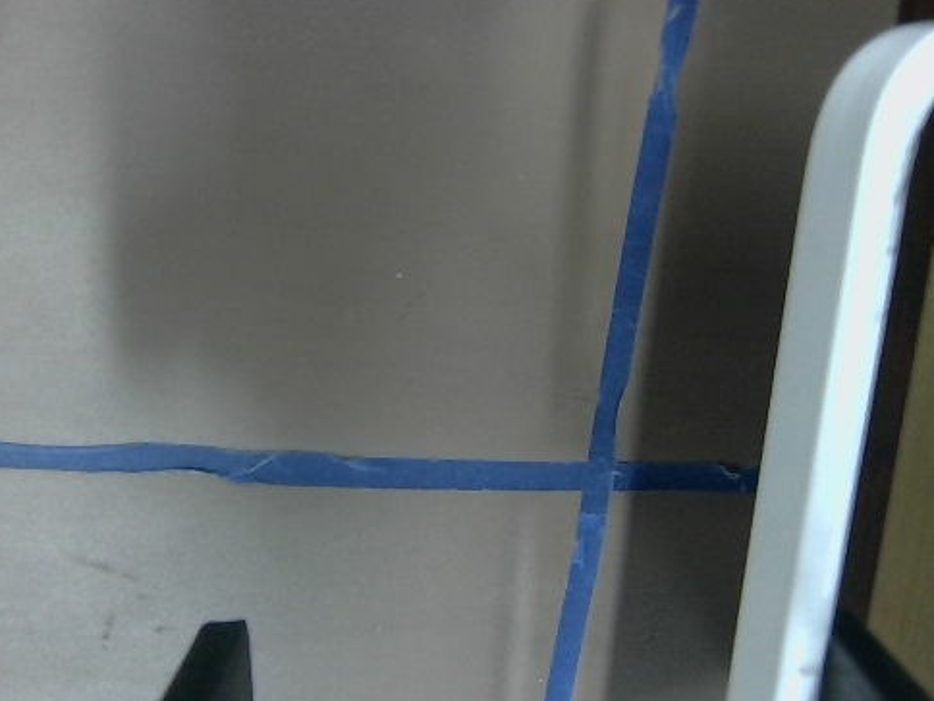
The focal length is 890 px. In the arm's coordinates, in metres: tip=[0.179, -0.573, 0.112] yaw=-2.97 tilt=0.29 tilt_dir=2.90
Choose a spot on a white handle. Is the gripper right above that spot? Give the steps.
White handle: pixel (848, 429)
Going straight down, the gripper lands at: (386, 423)
Error right in the image ≈ 0.051 m
Error up in the image ≈ 0.039 m
Image right, in the arm's axes = (cos(yaw), sin(yaw)) = (cos(-2.97), sin(-2.97)) = (-0.985, -0.171)
Image up, in the arm's axes = (-sin(yaw), cos(yaw)) = (0.171, -0.985)
Move = error right × image right + error up × image up = 0.051 × (-0.985, -0.171) + 0.039 × (0.171, -0.985) = (-0.044, -0.047) m
New position = tip + move = (0.179, -0.573) + (-0.044, -0.047) = (0.135, -0.620) m
Distance to move = √((-0.044)² + (-0.047)²) = 0.064 m
Lined up (within 0.02 m)? 0.064 ≥ 0.02, so no
